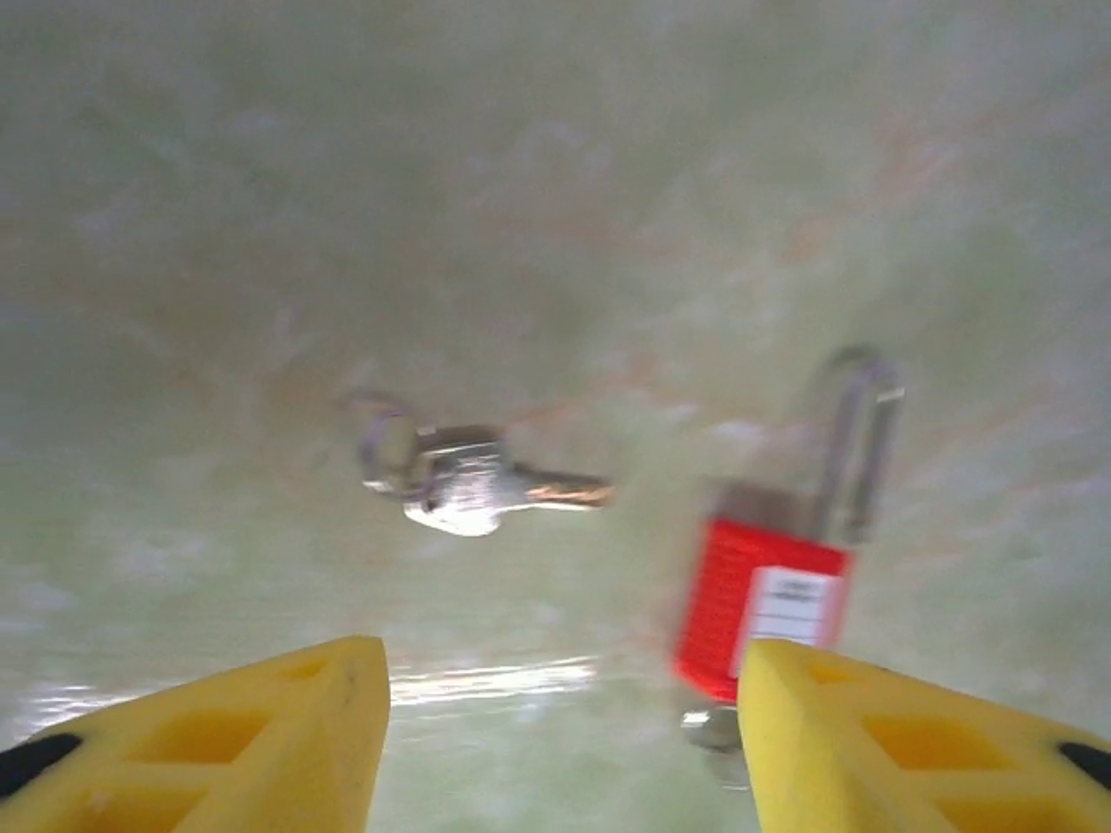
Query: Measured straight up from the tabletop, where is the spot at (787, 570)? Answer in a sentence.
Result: It's 2.1 cm up.
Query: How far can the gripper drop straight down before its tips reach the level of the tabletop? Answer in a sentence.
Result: The drop is 7.1 cm.
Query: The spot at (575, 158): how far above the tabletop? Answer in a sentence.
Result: Its height is 0.0 cm.
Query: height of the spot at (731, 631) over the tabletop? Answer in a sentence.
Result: Its height is 1.9 cm.
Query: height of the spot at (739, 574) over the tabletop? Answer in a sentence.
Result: It's 1.8 cm up.
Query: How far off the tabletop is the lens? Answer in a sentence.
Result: The camera is at 15.4 cm.
